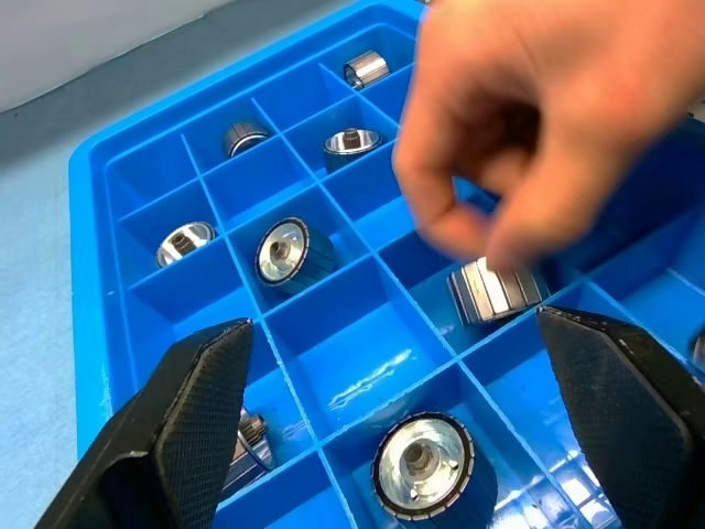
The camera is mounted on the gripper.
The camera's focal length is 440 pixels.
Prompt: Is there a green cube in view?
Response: no

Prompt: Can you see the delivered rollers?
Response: yes

